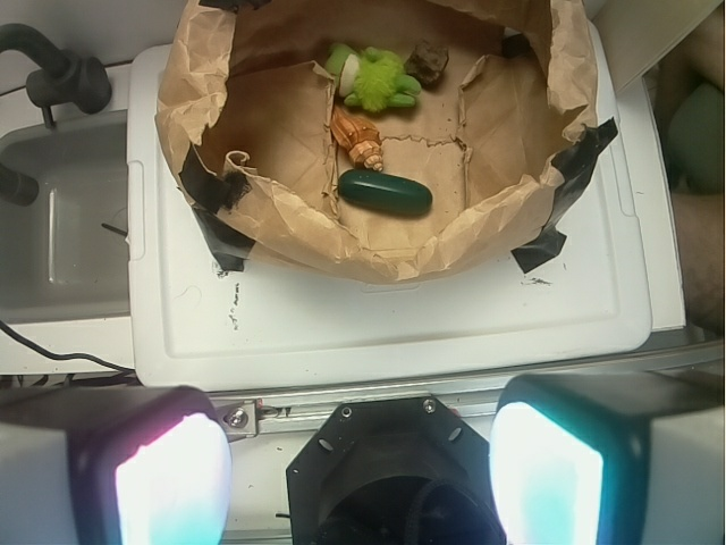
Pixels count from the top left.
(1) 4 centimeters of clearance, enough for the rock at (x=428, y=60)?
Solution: yes
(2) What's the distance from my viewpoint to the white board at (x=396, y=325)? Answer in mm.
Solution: about 285 millimeters
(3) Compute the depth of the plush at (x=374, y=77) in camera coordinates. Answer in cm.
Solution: about 27.5 centimeters
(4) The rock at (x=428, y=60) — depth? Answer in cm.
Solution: about 27.7 centimeters
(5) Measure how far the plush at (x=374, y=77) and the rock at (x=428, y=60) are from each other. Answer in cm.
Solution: about 4.4 centimeters
